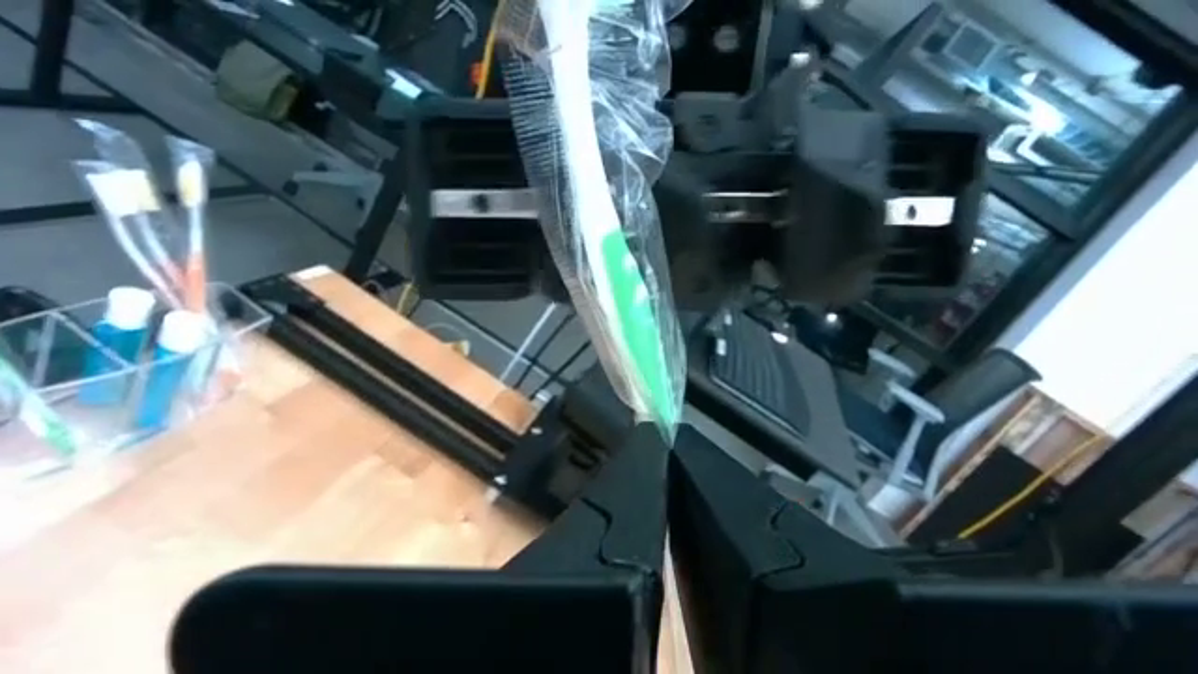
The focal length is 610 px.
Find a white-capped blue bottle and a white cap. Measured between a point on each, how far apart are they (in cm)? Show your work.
White-capped blue bottle: pixel (118, 330), depth ~ 40.3 cm
White cap: pixel (184, 330), depth ~ 42.1 cm
Gap in the image plane ~ 3.2 cm
Depth gap = 42.1 - 40.3 = 1.8 cm
Distance = sqrt(gap in the image plane**2 + depth gap**2) = sqrt(3.2**2 + 1.8**2) = 3.7 cm
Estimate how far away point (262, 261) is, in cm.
217.5
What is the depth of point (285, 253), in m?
2.30
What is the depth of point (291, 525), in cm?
45.2
